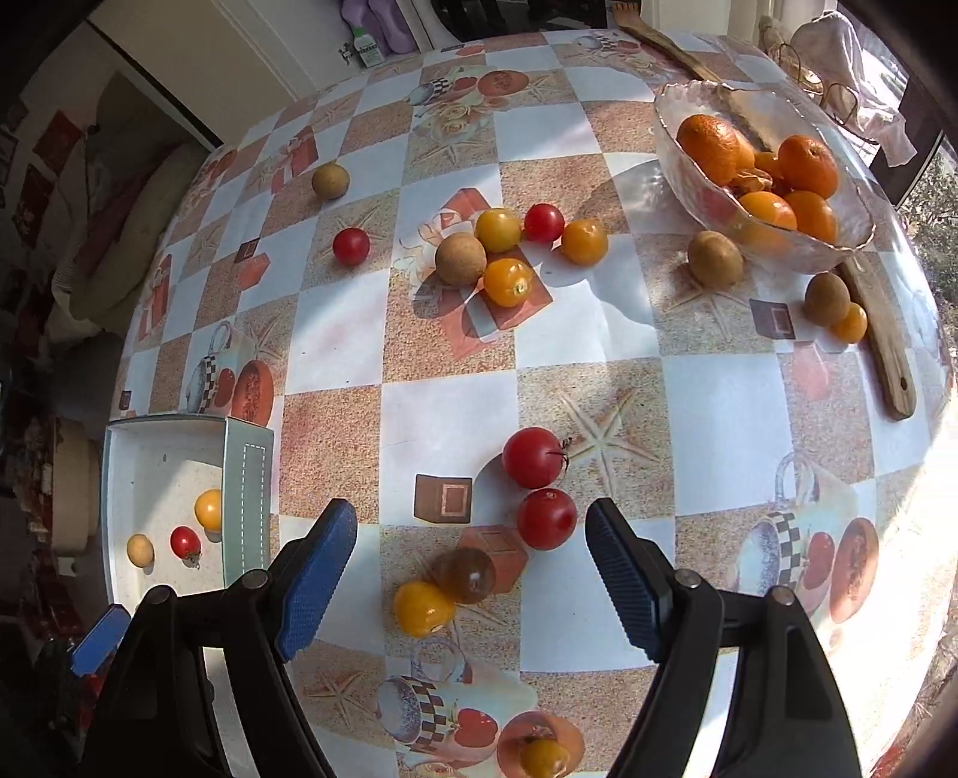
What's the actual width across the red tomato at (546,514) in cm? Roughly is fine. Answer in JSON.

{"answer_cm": 2}

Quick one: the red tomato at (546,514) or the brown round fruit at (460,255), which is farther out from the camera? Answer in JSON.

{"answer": "brown round fruit"}

